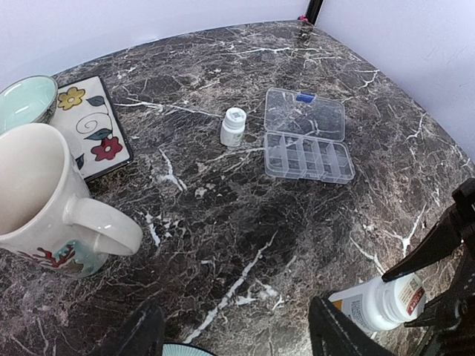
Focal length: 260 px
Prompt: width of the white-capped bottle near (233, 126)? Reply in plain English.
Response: The width across the white-capped bottle near (233, 126) works out to 29 mm.

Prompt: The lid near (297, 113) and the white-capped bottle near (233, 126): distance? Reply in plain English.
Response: The 3D distance between the lid near (297, 113) and the white-capped bottle near (233, 126) comes to 151 mm.

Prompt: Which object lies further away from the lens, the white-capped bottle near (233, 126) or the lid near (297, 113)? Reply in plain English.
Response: Of the white-capped bottle near (233, 126) and the lid near (297, 113), the camera is farther from the lid.

